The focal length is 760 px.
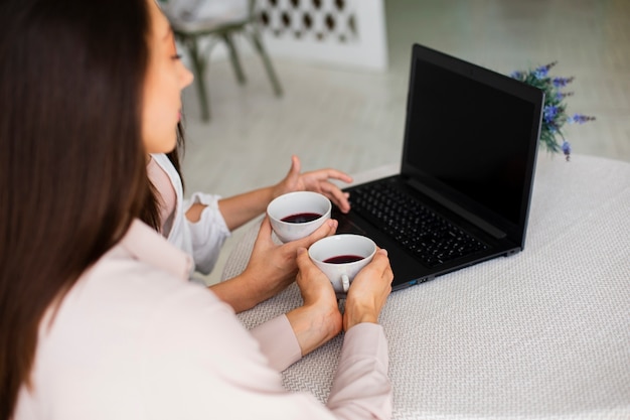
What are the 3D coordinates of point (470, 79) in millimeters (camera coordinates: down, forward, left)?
(-231, 1338, -274)

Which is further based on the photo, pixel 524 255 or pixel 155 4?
pixel 524 255

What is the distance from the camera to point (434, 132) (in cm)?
146

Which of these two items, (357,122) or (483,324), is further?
(357,122)

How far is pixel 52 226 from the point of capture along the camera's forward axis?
0.75 metres

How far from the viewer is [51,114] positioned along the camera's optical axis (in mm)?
725

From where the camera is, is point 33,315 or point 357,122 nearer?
point 33,315

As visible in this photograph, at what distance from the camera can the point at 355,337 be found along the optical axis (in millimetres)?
987

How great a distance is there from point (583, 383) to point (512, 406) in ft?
0.32

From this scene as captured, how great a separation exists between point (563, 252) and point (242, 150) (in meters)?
2.42

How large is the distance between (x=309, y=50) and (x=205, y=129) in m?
1.08

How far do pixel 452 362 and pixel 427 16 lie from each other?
4712 millimetres

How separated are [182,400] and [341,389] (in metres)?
0.23

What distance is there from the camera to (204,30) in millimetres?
3711

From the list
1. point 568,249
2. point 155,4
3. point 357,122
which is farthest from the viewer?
point 357,122

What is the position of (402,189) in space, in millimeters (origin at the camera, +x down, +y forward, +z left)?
(-39, 1477, -169)

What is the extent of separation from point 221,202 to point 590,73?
293 centimetres

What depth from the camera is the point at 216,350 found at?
77cm

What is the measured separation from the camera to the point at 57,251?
76 cm

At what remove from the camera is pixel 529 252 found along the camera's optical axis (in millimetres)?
1230

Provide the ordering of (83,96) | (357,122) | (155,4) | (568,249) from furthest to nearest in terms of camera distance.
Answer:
(357,122), (568,249), (155,4), (83,96)

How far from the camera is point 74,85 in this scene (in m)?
0.72

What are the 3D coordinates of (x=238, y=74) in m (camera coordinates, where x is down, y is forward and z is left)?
(-0.78, 4.35, 0.44)
